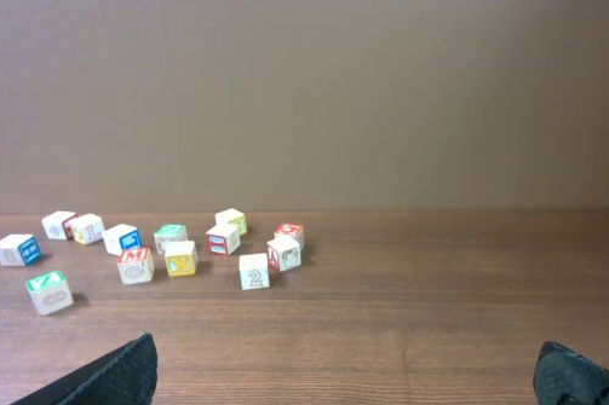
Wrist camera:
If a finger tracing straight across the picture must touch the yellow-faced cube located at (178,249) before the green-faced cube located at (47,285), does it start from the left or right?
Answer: right
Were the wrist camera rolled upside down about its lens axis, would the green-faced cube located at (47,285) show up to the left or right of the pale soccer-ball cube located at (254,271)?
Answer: right
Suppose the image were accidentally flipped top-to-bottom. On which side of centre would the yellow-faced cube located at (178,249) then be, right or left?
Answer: left
